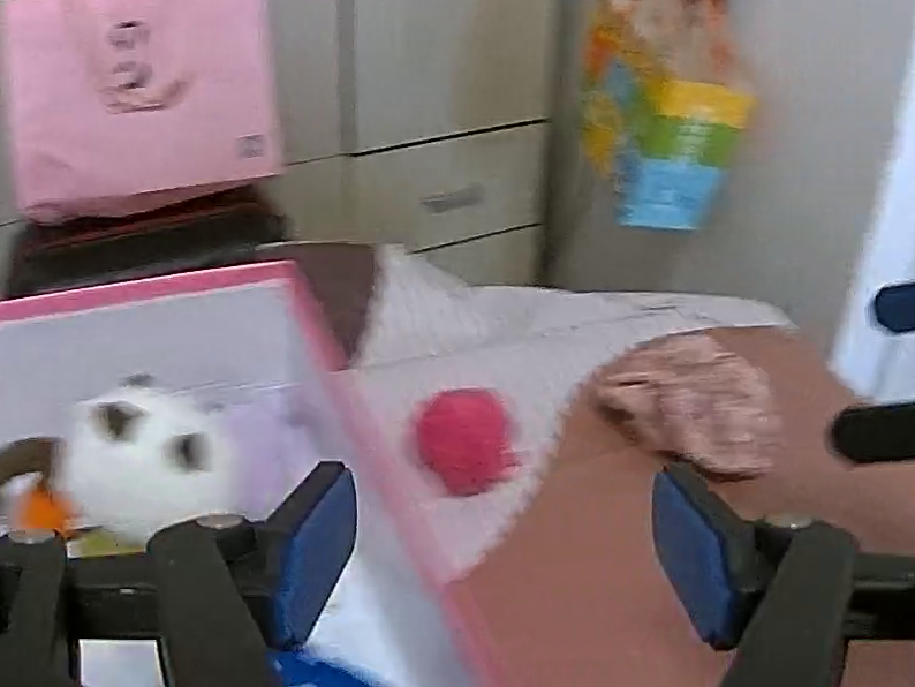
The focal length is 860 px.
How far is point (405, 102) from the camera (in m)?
1.222
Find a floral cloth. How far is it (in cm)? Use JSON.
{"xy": [698, 400], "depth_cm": 46.7}
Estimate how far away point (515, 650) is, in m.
0.368
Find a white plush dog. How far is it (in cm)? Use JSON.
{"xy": [150, 459], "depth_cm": 33.4}
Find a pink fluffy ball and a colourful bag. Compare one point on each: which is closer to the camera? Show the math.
Pink fluffy ball: pixel (463, 439), depth ≈ 44.6 cm
Colourful bag: pixel (664, 134), depth ≈ 92.7 cm
Compare the depths: 44.6 < 92.7
Closer to the camera: pink fluffy ball
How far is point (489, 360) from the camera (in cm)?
56.5
